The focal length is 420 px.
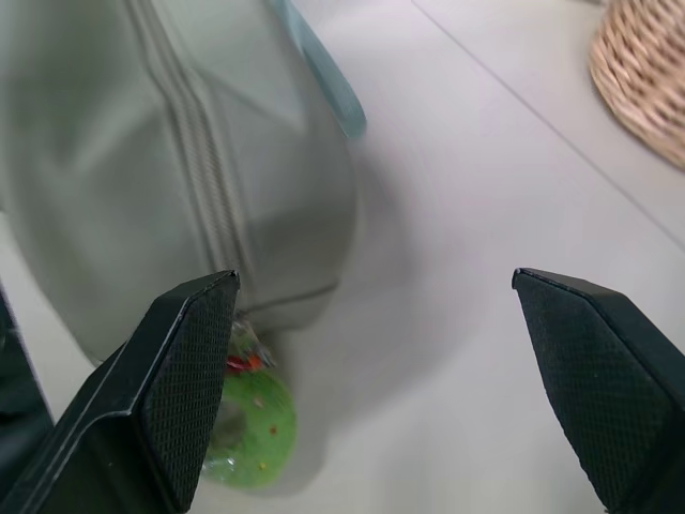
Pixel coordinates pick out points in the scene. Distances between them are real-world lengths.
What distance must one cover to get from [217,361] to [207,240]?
50mm

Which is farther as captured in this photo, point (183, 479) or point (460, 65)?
point (460, 65)

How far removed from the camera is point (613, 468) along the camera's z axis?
0.220 ft

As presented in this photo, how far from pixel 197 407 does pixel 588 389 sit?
0.224ft

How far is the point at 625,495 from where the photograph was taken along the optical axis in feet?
0.212

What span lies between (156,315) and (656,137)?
393 mm

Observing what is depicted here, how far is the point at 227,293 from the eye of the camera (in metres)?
0.096

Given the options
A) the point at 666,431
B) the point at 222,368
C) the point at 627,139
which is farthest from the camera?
the point at 627,139

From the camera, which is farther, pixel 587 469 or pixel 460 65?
pixel 460 65

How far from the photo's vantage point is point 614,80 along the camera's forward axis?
335mm

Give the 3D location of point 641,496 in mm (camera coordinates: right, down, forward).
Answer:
(45, 36, 62)

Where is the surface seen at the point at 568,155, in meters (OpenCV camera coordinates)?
(0.186, -0.081, 0.336)

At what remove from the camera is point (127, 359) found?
0.063 metres

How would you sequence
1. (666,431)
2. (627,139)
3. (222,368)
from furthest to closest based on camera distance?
(627,139)
(222,368)
(666,431)

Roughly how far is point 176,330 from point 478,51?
0.410 metres

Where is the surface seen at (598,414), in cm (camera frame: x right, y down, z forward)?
(4.4, 2.7, 7.0)

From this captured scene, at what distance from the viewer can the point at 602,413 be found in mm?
69

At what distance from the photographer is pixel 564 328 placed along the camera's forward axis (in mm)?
81

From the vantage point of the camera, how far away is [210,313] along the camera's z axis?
8.3 cm

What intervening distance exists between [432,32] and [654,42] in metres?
0.175

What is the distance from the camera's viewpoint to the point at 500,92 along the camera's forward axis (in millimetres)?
363

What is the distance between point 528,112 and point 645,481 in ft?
1.157

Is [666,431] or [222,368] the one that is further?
[222,368]
